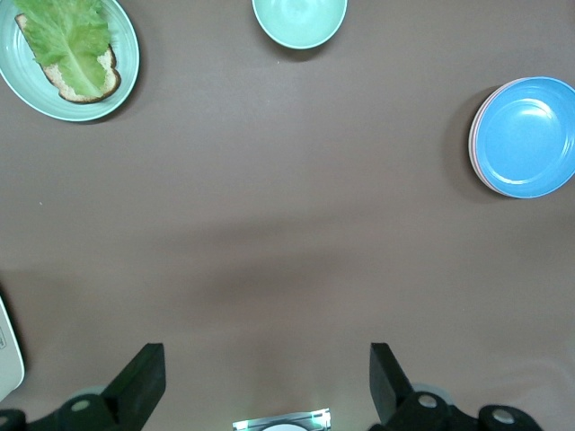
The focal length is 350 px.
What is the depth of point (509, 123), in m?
0.592
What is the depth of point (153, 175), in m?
0.570
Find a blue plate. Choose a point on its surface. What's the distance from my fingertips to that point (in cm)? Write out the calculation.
Where the fingertips would meet: pixel (268, 350), depth ≈ 16.4 cm
Blue plate: pixel (526, 129), depth ≈ 59.6 cm
Forward = object depth - fingertip depth = 59.6 - 16.4 = 43.2 cm
Right of the fingertips ≈ 41.8 cm
Down from the fingertips ≈ -21.7 cm
Total distance = sqrt(forward^2 + right^2 + down^2) = sqrt(43.2^2 + 41.8^2 + (-21.7)^2) = 63.9 cm
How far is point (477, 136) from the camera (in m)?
0.580
